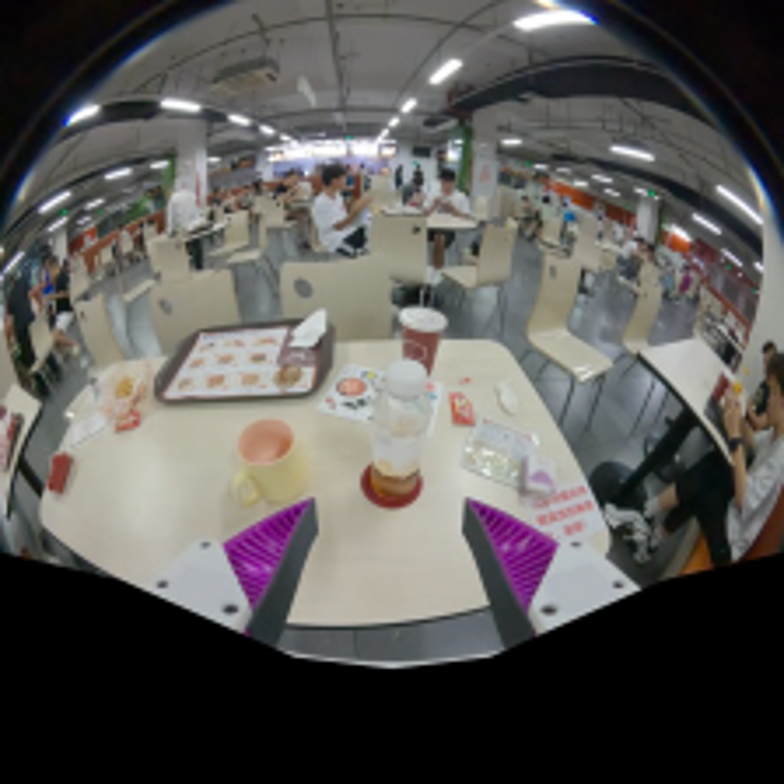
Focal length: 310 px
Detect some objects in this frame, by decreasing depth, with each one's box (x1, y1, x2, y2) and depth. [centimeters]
- beige chair: [214, 210, 252, 259], 279.5 cm
- beige chair: [444, 228, 514, 336], 179.8 cm
- beige chair: [371, 214, 430, 287], 177.2 cm
- beige chair: [147, 234, 192, 284], 176.3 cm
- beige chair: [522, 256, 612, 427], 151.1 cm
- beige chair: [280, 259, 392, 343], 88.8 cm
- beige chair: [150, 270, 242, 357], 82.8 cm
- crumpled white napkin: [290, 308, 326, 350], 70.4 cm
- brown serving tray: [154, 318, 336, 406], 64.1 cm
- red sauce packet: [448, 392, 476, 427], 56.0 cm
- red paper cup: [399, 308, 448, 374], 55.6 cm
- yellow mug: [231, 420, 308, 508], 43.6 cm
- clear plastic bottle: [371, 360, 430, 500], 30.9 cm

